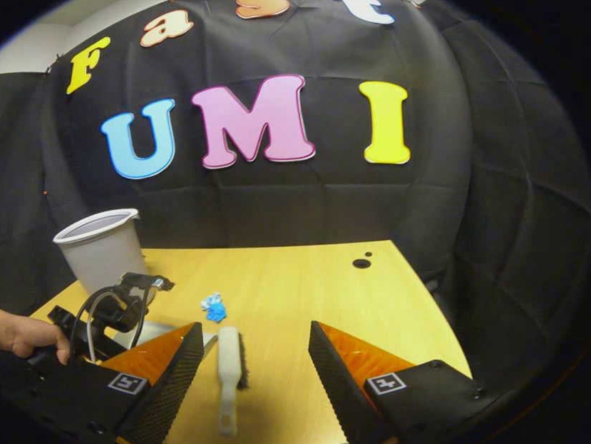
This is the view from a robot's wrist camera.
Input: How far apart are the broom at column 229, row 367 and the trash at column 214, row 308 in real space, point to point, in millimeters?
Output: 196 millimetres.
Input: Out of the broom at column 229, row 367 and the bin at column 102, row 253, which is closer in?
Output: The broom.
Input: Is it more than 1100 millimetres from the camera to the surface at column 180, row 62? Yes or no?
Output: No.
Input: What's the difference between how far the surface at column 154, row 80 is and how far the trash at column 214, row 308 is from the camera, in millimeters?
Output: 85 millimetres.
